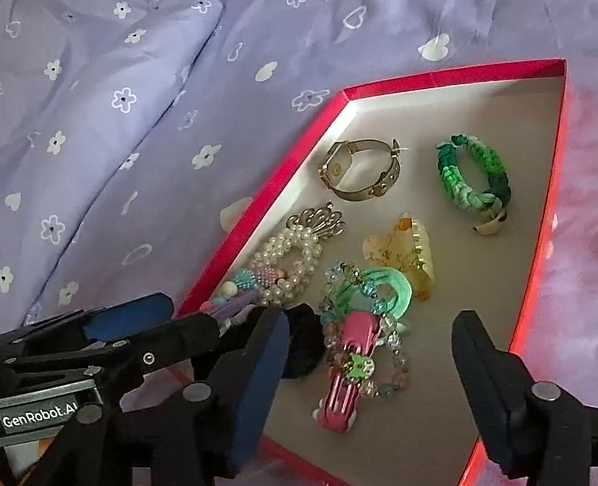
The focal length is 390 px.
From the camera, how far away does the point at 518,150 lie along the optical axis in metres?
0.207

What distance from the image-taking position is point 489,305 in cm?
16.1

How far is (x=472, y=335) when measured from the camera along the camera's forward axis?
9.2 centimetres

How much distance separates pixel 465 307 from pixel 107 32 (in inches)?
35.08

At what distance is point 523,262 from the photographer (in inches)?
6.38

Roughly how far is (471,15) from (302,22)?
0.263m

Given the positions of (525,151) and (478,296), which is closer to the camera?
(478,296)

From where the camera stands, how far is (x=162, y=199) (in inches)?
17.41

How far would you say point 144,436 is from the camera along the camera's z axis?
73 millimetres

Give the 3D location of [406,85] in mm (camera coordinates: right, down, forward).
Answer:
(89, -135, 299)

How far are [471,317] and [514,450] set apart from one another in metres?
0.044

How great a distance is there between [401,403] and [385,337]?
3.1 cm

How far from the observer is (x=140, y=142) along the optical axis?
2.039ft

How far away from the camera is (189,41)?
633mm

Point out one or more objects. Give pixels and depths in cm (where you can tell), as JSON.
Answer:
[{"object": "pink hair clip", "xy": [349, 368], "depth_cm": 16.2}, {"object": "shallow red-rimmed box", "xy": [537, 252], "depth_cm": 13.2}, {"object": "bead strand", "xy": [390, 352]}]

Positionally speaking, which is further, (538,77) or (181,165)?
(181,165)

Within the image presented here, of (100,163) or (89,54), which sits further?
(89,54)

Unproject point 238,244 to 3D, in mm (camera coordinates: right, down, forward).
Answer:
(-45, 2, 286)
